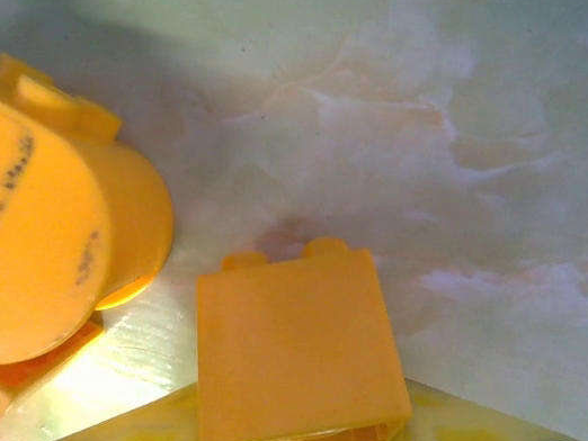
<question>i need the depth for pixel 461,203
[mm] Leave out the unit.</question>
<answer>93</answer>
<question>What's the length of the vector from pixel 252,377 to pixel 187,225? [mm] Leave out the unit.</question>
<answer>38</answer>
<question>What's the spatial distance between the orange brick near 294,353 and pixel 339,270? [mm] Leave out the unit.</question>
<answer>16</answer>
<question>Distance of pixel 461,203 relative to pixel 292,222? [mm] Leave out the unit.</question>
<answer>36</answer>
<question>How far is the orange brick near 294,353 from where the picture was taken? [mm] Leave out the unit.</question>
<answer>72</answer>
